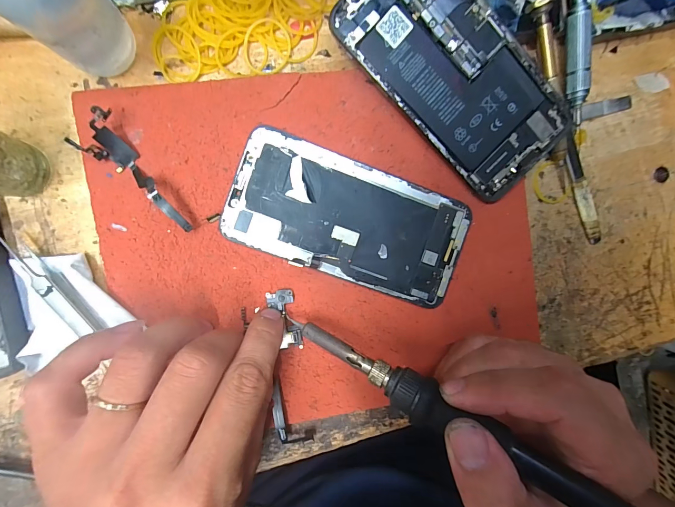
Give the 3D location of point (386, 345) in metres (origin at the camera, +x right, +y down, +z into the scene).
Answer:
(0.030, 0.057, 0.201)

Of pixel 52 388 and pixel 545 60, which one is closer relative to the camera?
pixel 52 388

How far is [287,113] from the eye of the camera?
18.6 centimetres

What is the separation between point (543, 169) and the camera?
21.3 centimetres

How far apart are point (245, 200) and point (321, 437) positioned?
6.04 inches

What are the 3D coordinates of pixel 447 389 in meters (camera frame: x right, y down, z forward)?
(0.050, 0.062, 0.147)

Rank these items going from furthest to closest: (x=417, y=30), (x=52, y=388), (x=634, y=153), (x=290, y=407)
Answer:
(x=634, y=153) → (x=290, y=407) → (x=417, y=30) → (x=52, y=388)

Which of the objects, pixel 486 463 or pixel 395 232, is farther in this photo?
pixel 395 232

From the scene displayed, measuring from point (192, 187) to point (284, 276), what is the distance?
0.07 metres

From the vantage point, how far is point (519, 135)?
0.19m

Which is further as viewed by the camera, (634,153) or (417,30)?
(634,153)

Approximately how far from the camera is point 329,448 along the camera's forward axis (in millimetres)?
204

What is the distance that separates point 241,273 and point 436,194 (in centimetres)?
12.6

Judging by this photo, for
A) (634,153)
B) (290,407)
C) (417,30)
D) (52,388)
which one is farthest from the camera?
(634,153)

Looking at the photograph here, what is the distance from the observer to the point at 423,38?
17.6 cm

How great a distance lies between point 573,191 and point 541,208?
0.077 feet

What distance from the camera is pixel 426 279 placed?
199 mm

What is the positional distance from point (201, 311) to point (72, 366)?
0.210 ft

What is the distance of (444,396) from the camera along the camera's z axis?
146 mm

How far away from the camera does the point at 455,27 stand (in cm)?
17.6

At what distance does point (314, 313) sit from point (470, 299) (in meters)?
0.10

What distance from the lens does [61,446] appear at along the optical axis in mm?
127

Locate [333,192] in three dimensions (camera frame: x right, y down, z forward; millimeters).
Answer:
(-3, -36, 189)
